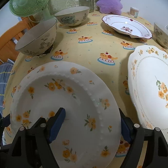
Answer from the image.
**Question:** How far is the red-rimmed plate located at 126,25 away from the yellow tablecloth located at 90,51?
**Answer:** The red-rimmed plate located at 126,25 and the yellow tablecloth located at 90,51 sit about 209 mm from each other.

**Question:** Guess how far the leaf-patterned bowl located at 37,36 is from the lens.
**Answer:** The camera sees the leaf-patterned bowl located at 37,36 at a depth of 113 mm.

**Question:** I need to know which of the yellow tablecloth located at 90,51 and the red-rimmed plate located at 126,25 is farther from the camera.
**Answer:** Of the yellow tablecloth located at 90,51 and the red-rimmed plate located at 126,25, the one farther from the camera is the red-rimmed plate.

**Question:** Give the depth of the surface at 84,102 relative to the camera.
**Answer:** The z-distance from the camera to the surface at 84,102 is 111 mm.

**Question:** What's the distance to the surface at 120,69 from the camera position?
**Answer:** Measured from the camera, the surface at 120,69 is 146 mm away.

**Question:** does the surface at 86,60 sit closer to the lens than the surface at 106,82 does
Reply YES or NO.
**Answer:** NO

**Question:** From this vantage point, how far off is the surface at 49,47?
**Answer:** The estimated depth of the surface at 49,47 from the camera is 169 mm.

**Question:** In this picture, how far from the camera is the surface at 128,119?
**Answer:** In this image, the depth of the surface at 128,119 is roughly 77 mm.

